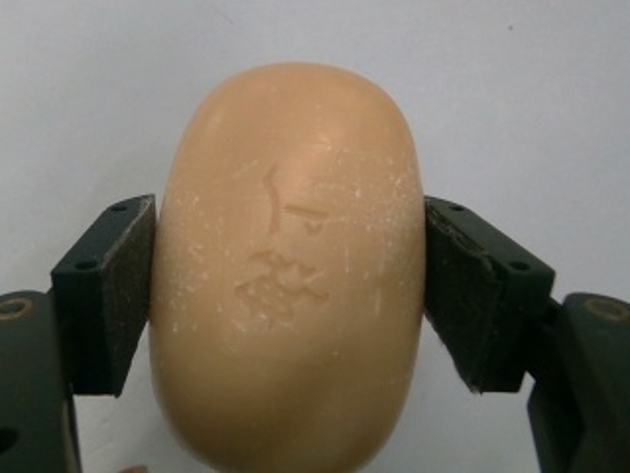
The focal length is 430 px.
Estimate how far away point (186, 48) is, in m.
0.162
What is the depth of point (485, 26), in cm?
16.1
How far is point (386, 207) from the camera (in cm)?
8.5
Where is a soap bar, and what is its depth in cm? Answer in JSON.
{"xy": [288, 272], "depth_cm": 7.8}
